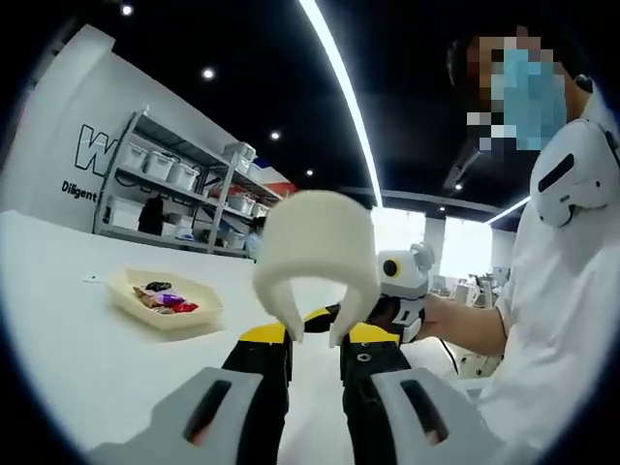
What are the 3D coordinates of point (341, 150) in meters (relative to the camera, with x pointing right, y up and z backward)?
(0.513, 1.561, -3.654)

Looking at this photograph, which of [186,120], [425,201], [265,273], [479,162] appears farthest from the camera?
[425,201]

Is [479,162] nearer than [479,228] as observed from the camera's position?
Yes

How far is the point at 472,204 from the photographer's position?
13.251 ft

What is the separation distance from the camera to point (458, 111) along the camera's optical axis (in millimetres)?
1845

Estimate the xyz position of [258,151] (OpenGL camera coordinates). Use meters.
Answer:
(-1.163, 1.677, -3.888)

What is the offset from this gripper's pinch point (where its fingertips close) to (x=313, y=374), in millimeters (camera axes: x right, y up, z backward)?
(1, -121, -81)

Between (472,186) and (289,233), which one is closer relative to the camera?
(289,233)

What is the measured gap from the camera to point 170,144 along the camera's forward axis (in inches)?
71.89

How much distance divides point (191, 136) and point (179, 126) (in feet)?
0.832

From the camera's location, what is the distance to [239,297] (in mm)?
467

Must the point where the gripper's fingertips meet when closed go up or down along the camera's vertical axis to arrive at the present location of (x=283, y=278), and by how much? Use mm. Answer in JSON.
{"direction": "up", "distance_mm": 38}

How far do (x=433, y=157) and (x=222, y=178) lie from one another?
360.6 centimetres

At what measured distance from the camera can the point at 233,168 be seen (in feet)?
8.065

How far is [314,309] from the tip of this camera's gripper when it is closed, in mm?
420

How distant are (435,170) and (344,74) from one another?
9.598 ft

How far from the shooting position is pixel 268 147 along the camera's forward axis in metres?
3.830

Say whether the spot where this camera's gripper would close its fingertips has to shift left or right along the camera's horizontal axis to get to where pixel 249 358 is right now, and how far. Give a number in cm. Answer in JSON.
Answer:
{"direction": "left", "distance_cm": 2.4}

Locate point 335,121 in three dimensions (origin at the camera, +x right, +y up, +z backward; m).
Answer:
(0.326, 1.709, -2.809)

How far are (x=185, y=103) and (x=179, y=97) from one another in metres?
0.145

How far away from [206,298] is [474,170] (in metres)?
4.410

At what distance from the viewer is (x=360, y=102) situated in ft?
7.588

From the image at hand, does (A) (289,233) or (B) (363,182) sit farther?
(B) (363,182)

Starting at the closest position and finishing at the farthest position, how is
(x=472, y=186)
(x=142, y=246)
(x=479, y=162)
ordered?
(x=142, y=246), (x=479, y=162), (x=472, y=186)

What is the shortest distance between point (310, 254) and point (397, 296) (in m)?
0.246

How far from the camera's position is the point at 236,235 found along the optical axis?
2984 mm

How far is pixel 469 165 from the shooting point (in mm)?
2772
